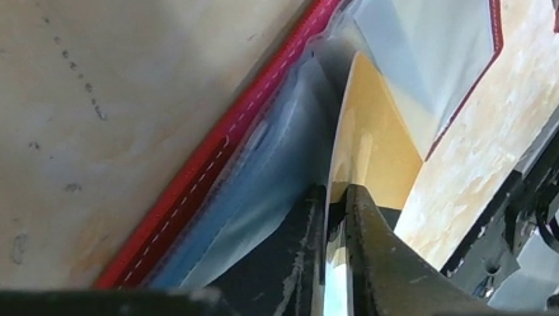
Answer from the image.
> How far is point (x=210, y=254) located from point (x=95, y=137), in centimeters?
Around 3.9 centimetres
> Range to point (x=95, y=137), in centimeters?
Around 9.9 centimetres
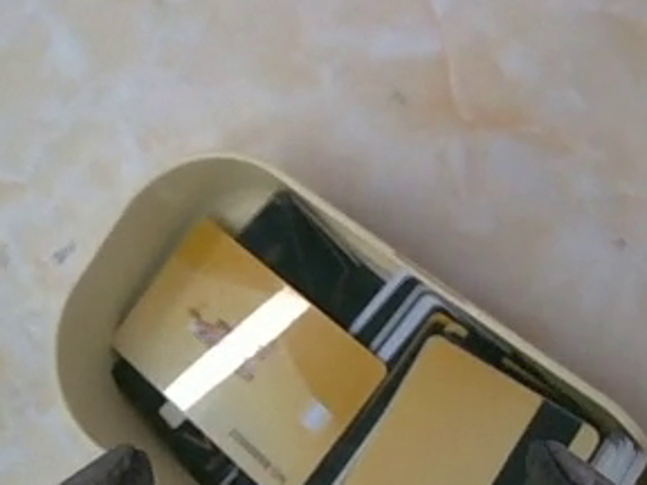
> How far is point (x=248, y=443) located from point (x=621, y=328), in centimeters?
Around 12.0 centimetres
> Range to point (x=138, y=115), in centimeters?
Around 35.9 centimetres
